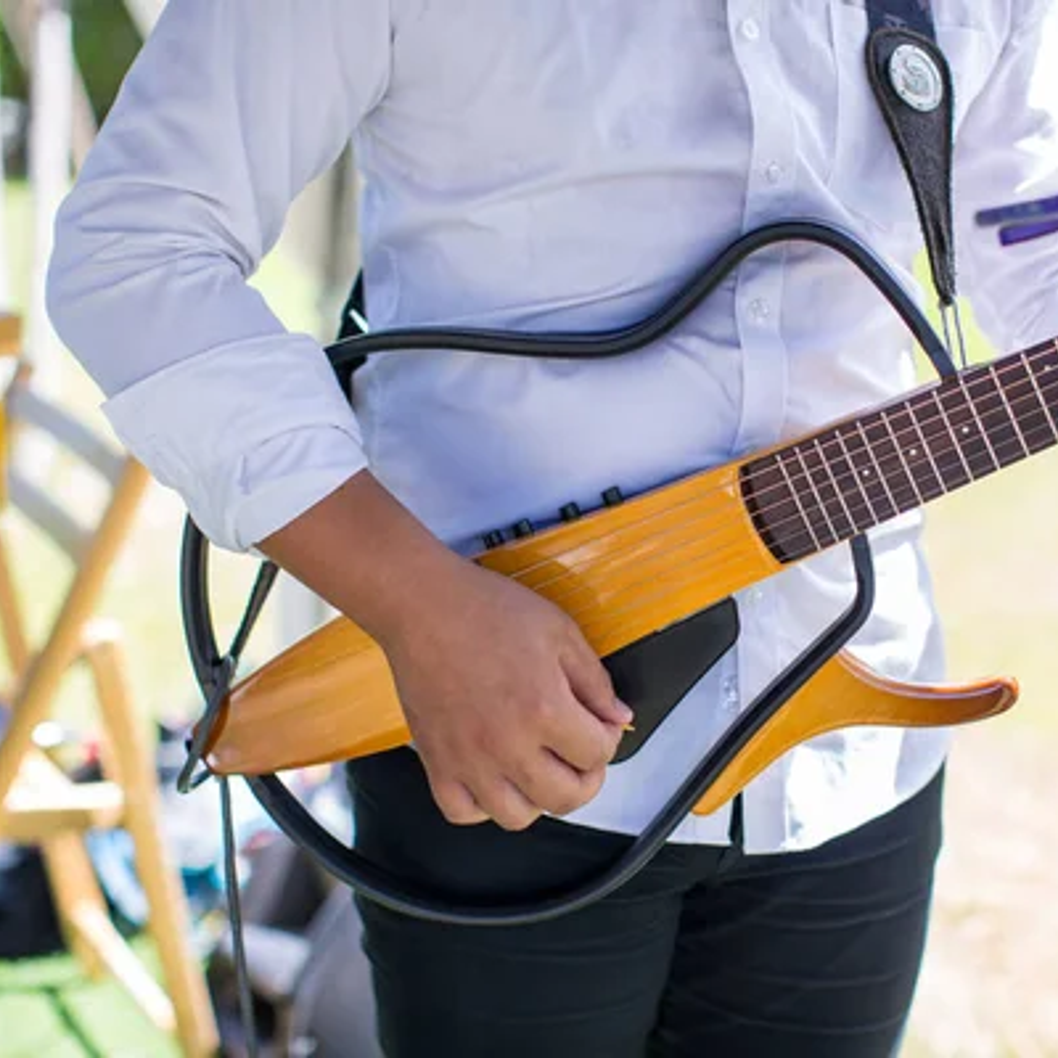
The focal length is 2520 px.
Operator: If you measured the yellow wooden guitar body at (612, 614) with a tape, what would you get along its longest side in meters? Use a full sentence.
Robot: The span of the yellow wooden guitar body at (612, 614) along its longest direction is 0.4 meters.
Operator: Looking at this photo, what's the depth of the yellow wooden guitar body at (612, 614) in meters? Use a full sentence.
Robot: The yellow wooden guitar body at (612, 614) is at a depth of 1.4 meters.
